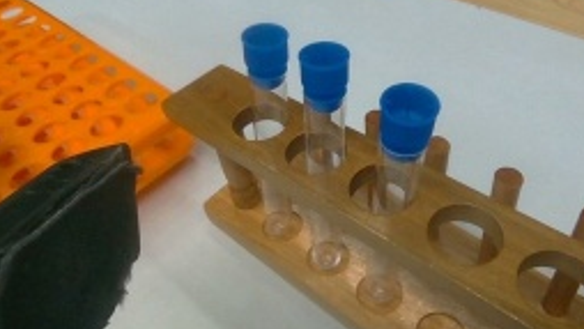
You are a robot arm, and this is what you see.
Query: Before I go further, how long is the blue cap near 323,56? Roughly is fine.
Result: 1 inch
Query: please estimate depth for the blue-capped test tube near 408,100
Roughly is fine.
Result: 6 inches
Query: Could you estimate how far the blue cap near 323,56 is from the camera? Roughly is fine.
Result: 6 inches
